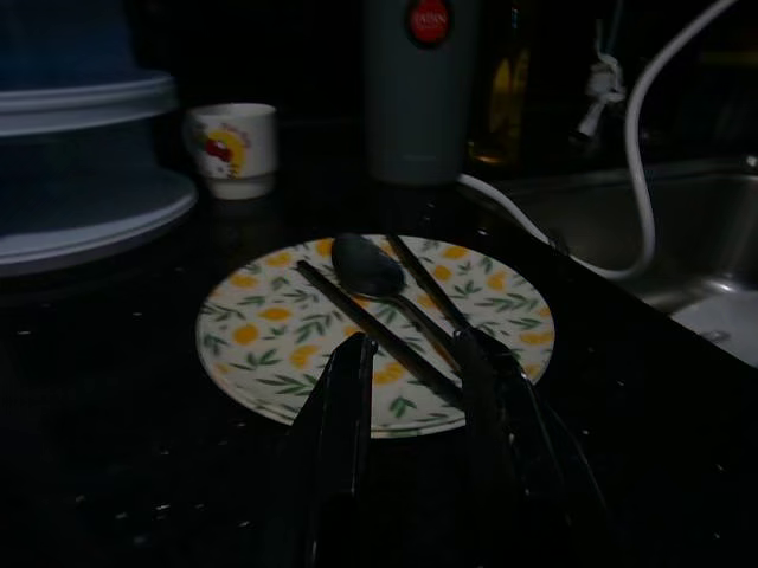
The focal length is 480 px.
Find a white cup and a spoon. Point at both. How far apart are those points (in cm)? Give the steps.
White cup: at (230, 136), depth ≈ 43.8 cm
Spoon: at (367, 271), depth ≈ 29.7 cm
Gap in the image plane ≈ 18.4 cm
Depth gap = 43.8 - 29.7 = 14.1 cm
Distance = √(gap in the image plane² + depth gap²) = √(18.4² + 14.1²) = 23.2 cm
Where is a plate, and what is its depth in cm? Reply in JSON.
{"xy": [269, 331], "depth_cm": 26.0}
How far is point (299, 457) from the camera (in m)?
0.071
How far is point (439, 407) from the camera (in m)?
0.210
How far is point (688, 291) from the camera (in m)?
0.731
